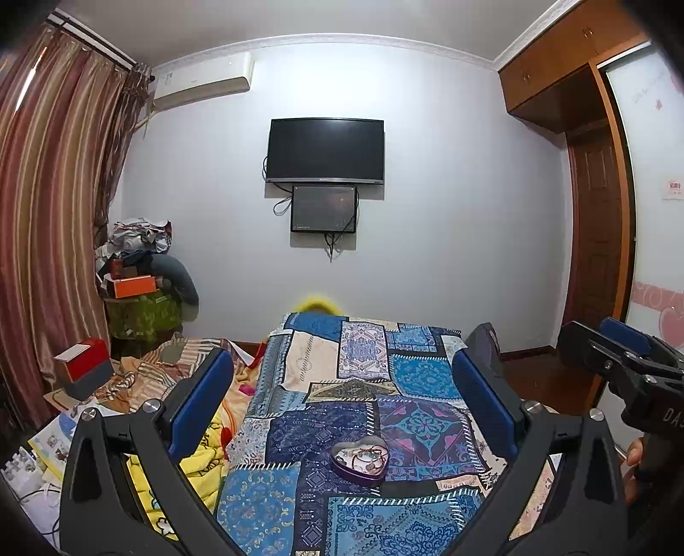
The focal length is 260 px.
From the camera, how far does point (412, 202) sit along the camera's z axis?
1.612 meters

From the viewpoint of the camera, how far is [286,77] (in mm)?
1456

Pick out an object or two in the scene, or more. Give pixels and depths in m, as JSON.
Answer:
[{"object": "yellow blanket", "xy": [205, 453], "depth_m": 0.407}, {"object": "purple heart-shaped tin", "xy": [360, 461], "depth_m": 0.352}, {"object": "blue patchwork bedspread", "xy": [364, 385], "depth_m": 0.649}, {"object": "TV", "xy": [326, 151], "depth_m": 1.489}]

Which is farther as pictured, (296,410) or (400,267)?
(400,267)

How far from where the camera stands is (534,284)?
5.634 ft

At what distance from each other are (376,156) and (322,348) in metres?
1.203

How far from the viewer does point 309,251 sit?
165.0cm

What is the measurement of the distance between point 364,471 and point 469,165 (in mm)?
1859

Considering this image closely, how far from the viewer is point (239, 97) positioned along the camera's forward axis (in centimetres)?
147.1

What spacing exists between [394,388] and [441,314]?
4.016 feet

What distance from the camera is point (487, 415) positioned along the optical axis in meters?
0.079

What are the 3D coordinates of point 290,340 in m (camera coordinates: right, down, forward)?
(-0.177, 0.216, 0.847)

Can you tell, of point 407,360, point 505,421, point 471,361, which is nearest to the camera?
point 505,421

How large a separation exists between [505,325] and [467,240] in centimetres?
77.3

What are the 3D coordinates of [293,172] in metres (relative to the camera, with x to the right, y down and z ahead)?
(-0.303, -0.633, 1.502)

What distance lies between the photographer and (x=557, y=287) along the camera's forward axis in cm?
172.8

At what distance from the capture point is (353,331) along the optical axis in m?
0.983

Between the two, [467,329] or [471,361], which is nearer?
[471,361]
